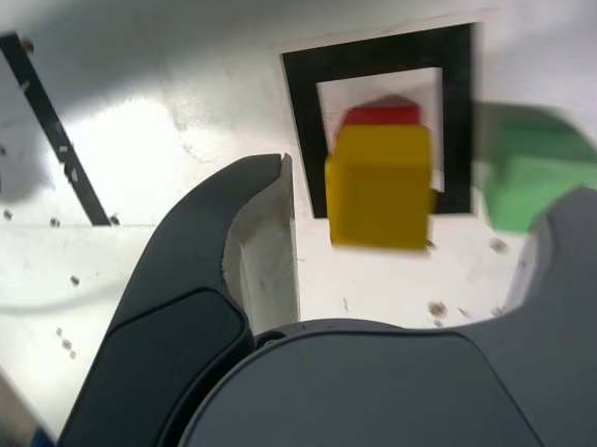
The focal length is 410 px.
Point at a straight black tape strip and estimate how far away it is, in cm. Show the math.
Location: (53, 129)
Edges: (5, 34), (103, 225)
Size in pixels = sqrt((103 - 5)^2 + (225 - 34)^2) = 215 px
Real size: about 14.8 cm
Depth = focal length * real size / size in pixels = 410 * 14.8 / 215 = 28.2 cm
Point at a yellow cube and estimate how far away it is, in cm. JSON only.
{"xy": [381, 185], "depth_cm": 16.2}
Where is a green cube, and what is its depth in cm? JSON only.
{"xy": [529, 164], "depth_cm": 17.5}
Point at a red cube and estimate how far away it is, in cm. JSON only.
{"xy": [381, 114], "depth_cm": 21.3}
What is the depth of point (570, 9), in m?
0.17
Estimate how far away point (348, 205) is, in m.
0.17
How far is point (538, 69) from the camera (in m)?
0.19
